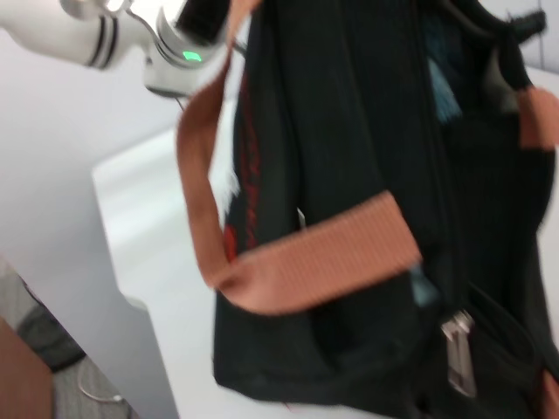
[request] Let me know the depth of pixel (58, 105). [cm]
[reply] 84.8
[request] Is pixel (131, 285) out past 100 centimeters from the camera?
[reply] no
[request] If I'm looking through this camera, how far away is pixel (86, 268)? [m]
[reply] 0.994
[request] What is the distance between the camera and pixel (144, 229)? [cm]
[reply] 68.3
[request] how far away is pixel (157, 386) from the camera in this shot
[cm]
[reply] 119.5
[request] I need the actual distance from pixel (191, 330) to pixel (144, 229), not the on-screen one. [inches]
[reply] 8.7
